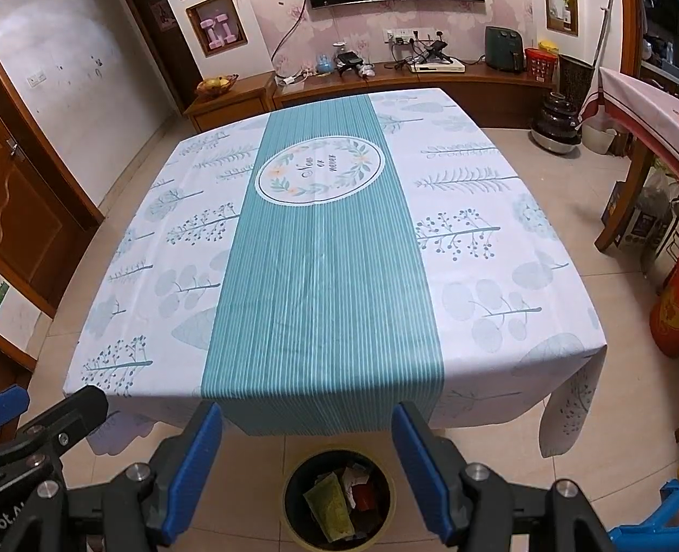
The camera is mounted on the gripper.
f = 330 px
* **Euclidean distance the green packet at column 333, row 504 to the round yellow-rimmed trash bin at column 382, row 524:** 13 cm
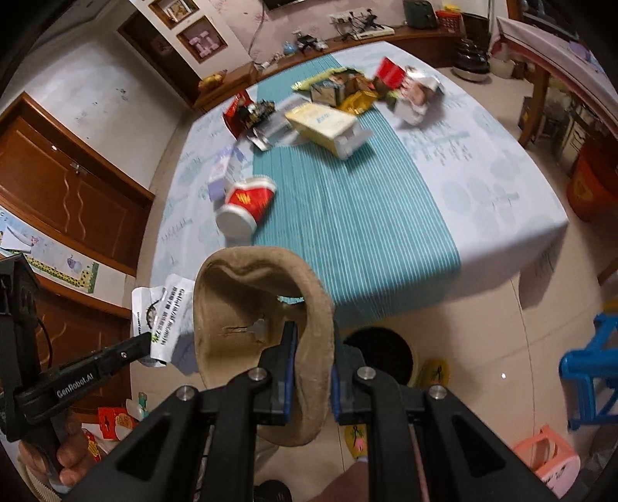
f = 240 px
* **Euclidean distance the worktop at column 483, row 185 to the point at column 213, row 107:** 181 cm
